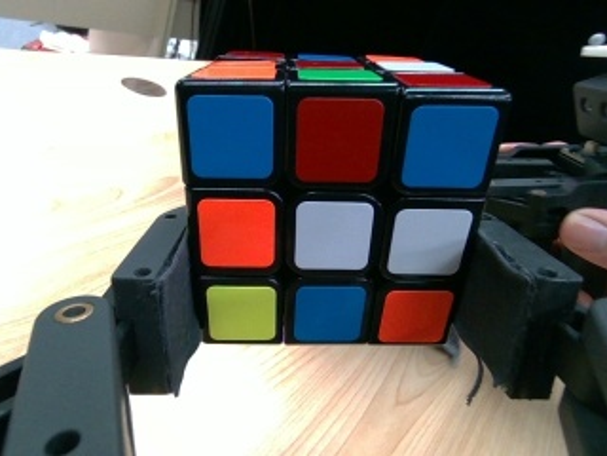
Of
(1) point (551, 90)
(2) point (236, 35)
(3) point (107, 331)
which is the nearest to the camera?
(3) point (107, 331)

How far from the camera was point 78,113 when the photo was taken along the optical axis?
1.129ft

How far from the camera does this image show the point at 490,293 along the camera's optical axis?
0.267 ft

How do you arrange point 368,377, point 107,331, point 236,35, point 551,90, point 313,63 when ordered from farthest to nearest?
point 236,35 > point 551,90 > point 368,377 > point 313,63 > point 107,331

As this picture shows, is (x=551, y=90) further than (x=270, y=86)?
Yes

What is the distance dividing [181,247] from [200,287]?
11 mm

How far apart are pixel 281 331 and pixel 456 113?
5.9cm

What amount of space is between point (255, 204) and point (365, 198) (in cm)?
2.2

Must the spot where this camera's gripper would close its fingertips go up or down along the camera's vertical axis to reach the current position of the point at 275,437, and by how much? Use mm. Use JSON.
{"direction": "down", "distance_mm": 92}

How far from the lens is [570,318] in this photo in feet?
0.24

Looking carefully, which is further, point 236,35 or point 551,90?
point 236,35

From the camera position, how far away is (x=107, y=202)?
0.871 feet

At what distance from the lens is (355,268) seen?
3.46 inches

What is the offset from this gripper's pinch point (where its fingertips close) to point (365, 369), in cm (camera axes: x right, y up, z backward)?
(3.2, -7.9, -12.6)

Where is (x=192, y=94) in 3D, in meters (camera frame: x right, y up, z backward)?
(-0.020, 0.023, -0.071)

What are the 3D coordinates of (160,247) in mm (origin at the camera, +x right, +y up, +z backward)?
(-28, -4, -80)

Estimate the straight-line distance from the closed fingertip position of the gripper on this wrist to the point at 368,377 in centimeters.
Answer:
15.1

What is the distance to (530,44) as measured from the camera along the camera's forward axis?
1032mm

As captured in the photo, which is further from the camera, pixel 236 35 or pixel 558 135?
pixel 236 35

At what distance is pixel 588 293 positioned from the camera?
0.22 metres

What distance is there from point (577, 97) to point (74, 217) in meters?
0.29

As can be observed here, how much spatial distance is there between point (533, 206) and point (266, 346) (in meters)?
0.15

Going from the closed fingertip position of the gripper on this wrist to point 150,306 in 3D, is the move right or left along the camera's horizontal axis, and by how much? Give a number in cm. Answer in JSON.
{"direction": "left", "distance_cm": 3.0}

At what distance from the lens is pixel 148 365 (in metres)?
0.07

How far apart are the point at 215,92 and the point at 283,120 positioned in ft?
0.04

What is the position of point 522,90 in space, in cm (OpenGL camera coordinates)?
(55.3, 34.8, -106.9)

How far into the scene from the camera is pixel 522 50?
3.423ft
